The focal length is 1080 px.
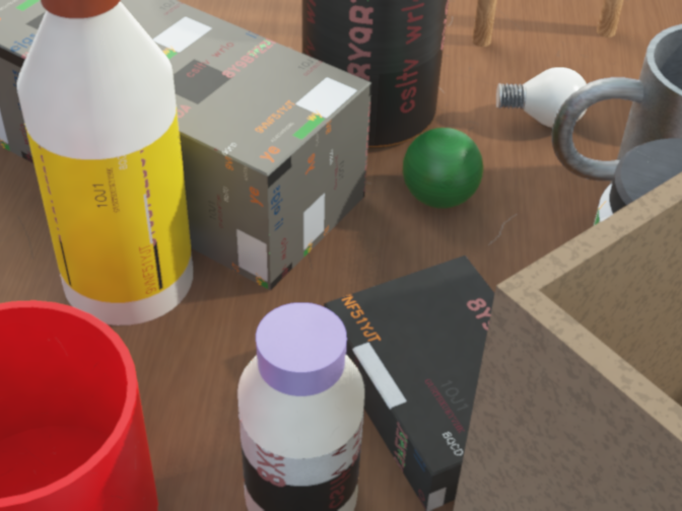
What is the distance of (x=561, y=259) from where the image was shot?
28.2 centimetres

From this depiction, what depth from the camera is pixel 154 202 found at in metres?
0.442

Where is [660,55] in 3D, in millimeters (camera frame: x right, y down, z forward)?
(151, -95, 512)

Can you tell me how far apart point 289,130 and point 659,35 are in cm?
18.0

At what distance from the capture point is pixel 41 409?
1.414 feet

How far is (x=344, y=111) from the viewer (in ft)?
1.590

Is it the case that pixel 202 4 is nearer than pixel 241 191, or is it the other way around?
pixel 241 191

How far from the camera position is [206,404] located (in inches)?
17.90

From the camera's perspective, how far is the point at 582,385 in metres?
0.264

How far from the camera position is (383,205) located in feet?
1.783

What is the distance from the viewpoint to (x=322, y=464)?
1.231 ft

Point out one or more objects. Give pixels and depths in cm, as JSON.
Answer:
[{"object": "ball", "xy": [442, 167], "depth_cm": 51.4}, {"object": "bottle", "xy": [300, 414], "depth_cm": 36.0}, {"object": "bulb", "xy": [541, 93], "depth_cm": 57.1}]

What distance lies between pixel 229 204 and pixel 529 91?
0.190 meters

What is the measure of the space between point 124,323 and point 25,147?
12.8cm

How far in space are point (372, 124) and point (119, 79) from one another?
186 millimetres

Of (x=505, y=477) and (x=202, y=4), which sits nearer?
(x=505, y=477)

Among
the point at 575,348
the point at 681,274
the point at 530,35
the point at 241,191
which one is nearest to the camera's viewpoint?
the point at 575,348

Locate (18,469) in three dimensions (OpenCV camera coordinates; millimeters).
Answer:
(-127, 85, 425)
